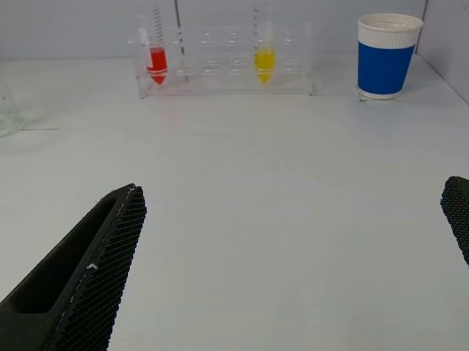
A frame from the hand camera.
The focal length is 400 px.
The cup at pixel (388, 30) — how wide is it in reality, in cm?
Around 6.2 cm
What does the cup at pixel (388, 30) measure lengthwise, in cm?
Around 11.3 cm
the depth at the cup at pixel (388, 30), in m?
Around 0.454 m
